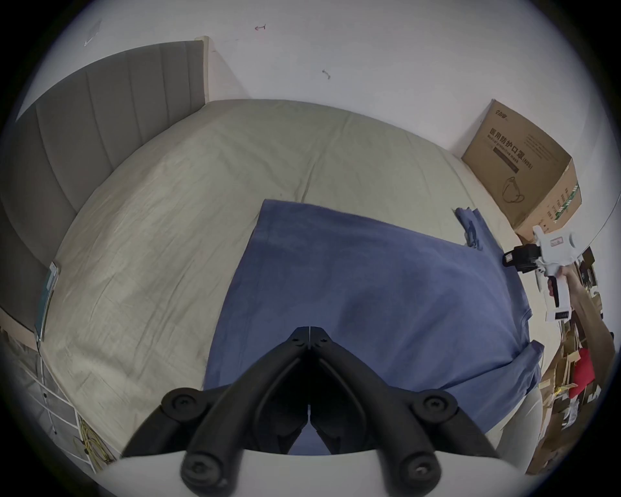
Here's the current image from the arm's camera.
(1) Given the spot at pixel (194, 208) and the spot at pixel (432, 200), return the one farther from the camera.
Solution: spot at pixel (432, 200)
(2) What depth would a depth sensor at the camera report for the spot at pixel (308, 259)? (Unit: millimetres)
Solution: 219
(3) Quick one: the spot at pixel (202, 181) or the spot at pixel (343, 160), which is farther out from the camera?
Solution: spot at pixel (343, 160)
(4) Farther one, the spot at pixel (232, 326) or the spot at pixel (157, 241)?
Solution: spot at pixel (157, 241)
